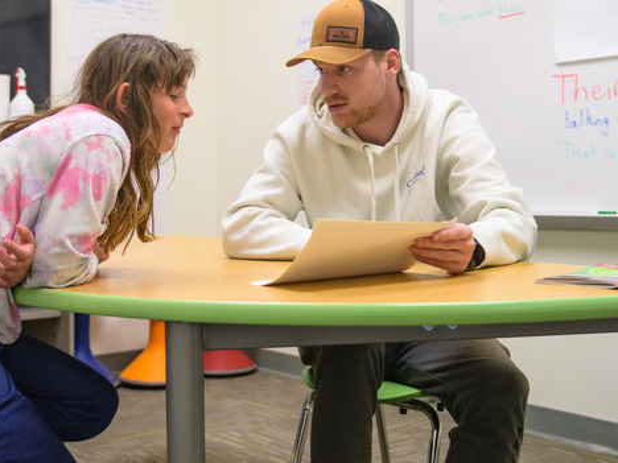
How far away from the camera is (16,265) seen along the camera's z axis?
1.19m

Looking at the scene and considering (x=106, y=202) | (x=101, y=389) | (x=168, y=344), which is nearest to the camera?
(x=168, y=344)

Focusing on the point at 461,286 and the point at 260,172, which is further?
the point at 260,172

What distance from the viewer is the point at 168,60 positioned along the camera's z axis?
1424mm

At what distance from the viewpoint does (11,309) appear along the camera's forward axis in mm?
1295

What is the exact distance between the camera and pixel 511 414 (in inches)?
57.8

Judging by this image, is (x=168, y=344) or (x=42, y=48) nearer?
(x=168, y=344)

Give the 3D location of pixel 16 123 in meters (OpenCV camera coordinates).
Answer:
(-0.47, -0.17, 1.39)

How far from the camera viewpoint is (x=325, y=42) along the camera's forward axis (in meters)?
1.79

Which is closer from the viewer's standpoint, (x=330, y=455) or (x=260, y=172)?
(x=330, y=455)

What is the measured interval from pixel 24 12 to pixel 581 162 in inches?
87.2

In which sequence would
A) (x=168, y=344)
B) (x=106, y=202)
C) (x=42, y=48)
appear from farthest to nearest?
(x=42, y=48) > (x=106, y=202) > (x=168, y=344)

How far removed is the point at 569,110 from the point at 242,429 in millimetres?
1471

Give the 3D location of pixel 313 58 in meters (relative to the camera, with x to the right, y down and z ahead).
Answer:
(0.01, -0.35, 1.74)

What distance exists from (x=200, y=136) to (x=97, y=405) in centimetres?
263

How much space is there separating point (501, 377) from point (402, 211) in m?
0.48

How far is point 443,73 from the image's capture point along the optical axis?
9.87 feet

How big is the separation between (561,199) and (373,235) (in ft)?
5.55

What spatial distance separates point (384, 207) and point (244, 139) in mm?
2139

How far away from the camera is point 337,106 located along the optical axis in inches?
71.0

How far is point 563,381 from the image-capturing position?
2.77m

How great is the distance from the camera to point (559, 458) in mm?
2562

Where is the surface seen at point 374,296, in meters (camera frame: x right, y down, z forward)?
(0.08, 0.08, 1.08)
